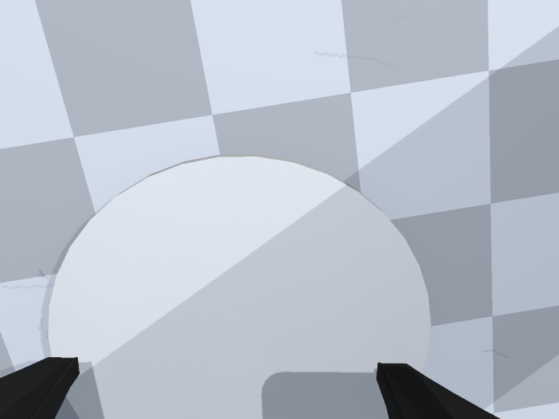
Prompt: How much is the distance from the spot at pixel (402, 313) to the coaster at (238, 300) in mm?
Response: 44

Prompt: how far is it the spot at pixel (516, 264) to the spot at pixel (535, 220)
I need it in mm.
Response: 13

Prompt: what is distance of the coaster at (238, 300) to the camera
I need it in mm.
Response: 111

